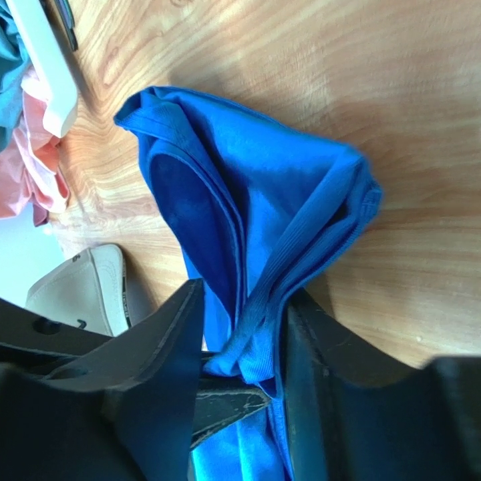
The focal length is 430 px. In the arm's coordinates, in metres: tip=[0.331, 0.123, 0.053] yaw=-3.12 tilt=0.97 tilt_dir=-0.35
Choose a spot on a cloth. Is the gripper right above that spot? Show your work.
Cloth: pixel (266, 191)
Going straight down, the gripper lands at: (324, 248)
Error right in the image ≈ -0.013 m
Error up in the image ≈ 0.025 m
Image right, in the arm's axes = (cos(yaw), sin(yaw)) = (cos(-3.12), sin(-3.12)) = (-1.000, -0.022)
Image up, in the arm's axes = (-sin(yaw), cos(yaw)) = (0.022, -1.000)
Move = error right · image right + error up · image up = -0.013 · (-1.000, -0.022) + 0.025 · (0.022, -1.000) = (0.014, -0.025) m
Goal = tip + move = (0.331, 0.123) + (0.014, -0.025) = (0.345, 0.098) m
Distance to move = √(0.014² + (-0.025)²) = 0.029 m
Lined up (within 0.02 m)? 0.029 ≥ 0.02, so no
